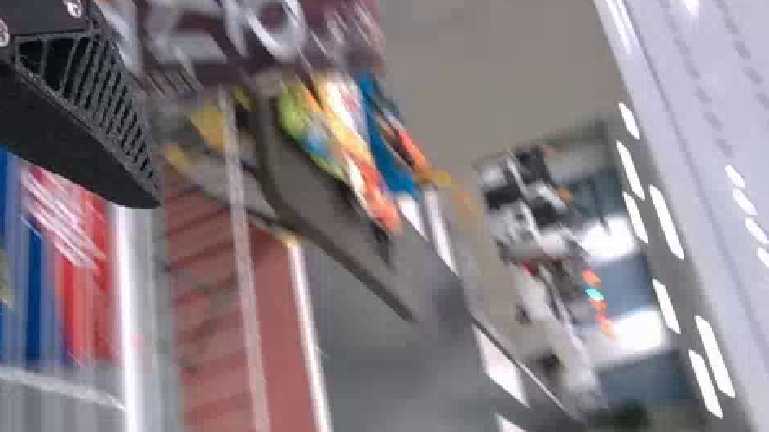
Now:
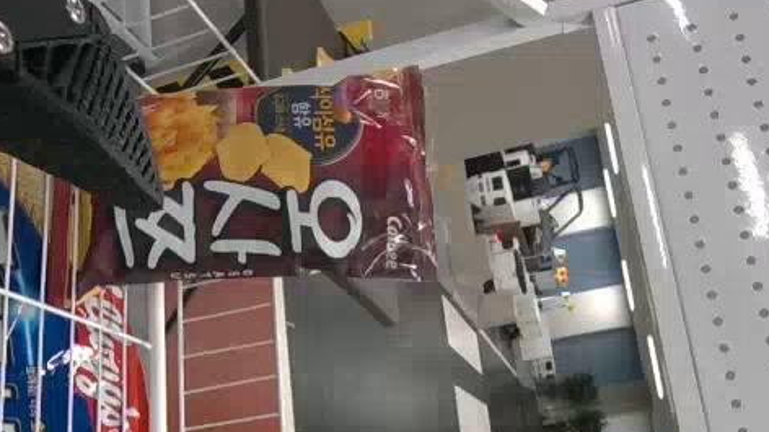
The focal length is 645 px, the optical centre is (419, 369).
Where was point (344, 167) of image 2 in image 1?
out of view
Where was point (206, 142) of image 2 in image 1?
out of view
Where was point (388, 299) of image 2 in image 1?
[409, 296]
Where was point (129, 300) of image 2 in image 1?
hidden
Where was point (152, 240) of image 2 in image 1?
hidden
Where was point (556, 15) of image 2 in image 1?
out of view
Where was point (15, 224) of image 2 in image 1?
out of view
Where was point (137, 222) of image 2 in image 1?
hidden
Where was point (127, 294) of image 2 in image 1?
hidden
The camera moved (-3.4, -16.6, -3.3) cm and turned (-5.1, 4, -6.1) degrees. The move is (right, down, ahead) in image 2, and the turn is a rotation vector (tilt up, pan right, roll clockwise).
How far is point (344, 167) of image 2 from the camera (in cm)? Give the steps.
Same point in image 1: out of view, so can't triangulate
Estimated depth ≈ 41.6 cm
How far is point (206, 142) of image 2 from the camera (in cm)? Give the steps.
Same point in image 1: out of view, so can't triangulate
Estimated depth ≈ 40.3 cm
